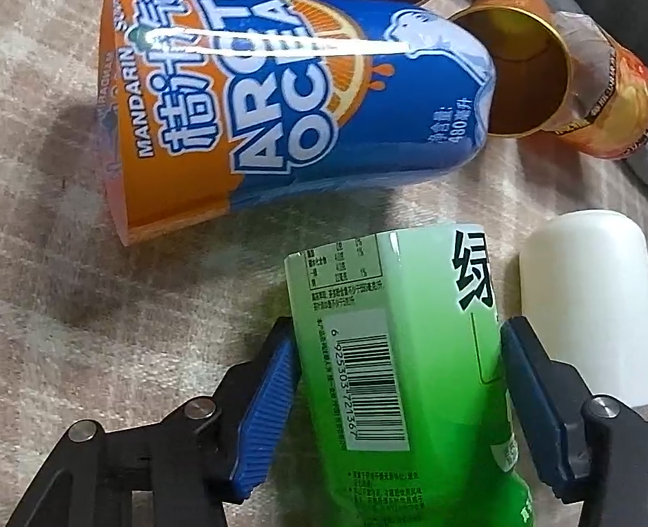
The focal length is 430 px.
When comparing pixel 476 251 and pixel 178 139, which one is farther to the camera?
pixel 476 251

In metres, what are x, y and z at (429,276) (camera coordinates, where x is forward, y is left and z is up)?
(0.095, -0.024, -0.003)

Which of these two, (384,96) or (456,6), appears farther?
(456,6)

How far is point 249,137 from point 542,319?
0.16 m

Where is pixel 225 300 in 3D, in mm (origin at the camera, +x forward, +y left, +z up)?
(132, 31, -12)

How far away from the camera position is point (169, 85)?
0.230 feet

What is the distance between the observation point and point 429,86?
10.6cm

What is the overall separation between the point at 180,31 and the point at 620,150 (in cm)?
27.8

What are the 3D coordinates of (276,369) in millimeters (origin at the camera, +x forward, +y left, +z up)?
(99, 12, -25)

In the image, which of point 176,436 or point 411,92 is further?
point 411,92

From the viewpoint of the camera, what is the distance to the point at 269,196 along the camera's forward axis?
105 millimetres

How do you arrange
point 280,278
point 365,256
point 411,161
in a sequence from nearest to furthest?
point 365,256 → point 411,161 → point 280,278

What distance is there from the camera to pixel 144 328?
0.12 m

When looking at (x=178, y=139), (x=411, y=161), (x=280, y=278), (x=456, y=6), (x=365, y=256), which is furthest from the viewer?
(x=456, y=6)

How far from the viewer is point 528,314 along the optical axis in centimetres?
19.1

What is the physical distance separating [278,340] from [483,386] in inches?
2.09

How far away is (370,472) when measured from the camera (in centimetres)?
9.6

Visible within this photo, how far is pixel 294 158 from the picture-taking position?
9.6 cm

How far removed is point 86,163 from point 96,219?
18 mm

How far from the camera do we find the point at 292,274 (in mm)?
108

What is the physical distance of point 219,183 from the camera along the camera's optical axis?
88 mm

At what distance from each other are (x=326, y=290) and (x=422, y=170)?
53 mm

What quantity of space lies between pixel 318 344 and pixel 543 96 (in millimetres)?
163
